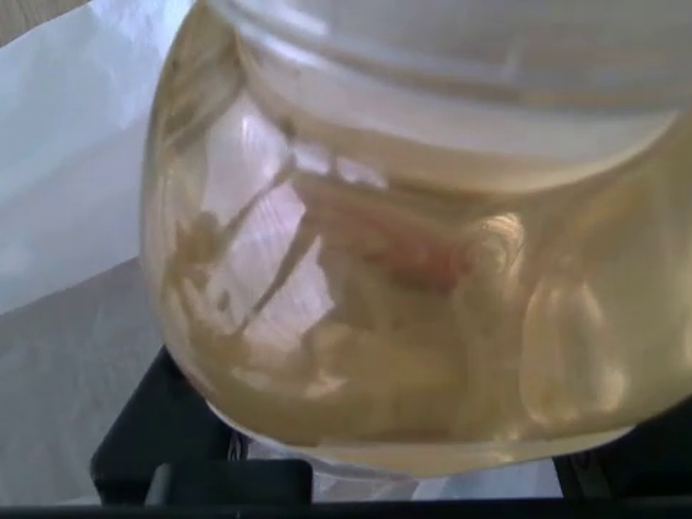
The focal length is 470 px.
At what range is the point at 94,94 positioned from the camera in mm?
183

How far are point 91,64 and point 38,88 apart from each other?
0.02 metres

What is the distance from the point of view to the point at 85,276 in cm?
19.5

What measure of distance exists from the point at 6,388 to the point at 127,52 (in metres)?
0.14

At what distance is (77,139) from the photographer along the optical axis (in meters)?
0.18

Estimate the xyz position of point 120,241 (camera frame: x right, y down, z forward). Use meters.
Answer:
(-0.097, -0.008, 0.199)

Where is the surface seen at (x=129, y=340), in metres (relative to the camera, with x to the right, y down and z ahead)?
(-0.092, 0.035, 0.197)

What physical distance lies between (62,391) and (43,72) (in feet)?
0.41

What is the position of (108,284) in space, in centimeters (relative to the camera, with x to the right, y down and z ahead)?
(-10.3, 1.1, 20.1)

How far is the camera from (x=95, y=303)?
199mm

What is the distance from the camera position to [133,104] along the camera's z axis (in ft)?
0.61

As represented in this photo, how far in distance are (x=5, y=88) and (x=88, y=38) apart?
36 mm

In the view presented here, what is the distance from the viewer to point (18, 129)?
0.566ft

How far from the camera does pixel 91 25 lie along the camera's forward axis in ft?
0.59

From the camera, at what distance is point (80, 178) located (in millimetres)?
186

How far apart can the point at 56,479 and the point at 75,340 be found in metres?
0.05

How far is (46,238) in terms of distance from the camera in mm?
184
